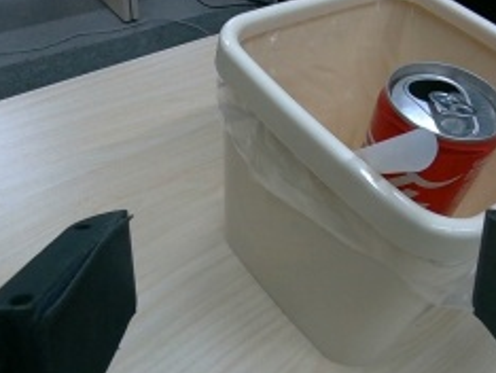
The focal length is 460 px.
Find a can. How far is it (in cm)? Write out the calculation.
Location: (435, 98)
Endpoints: (380, 94), (482, 163)
Size in the image = sqrt((482 - 380)^2 + (163 - 94)^2) = 123 px
Real size ≈ 5.3 cm
Distance from the camera = focal length * real size / size in the image = 460 * 5.3 / 123 = 19.8 cm
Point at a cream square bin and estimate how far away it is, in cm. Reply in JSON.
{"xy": [357, 259], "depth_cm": 20.7}
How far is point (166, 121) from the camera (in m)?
0.398
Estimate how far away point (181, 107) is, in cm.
41.3
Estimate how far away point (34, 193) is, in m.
0.331
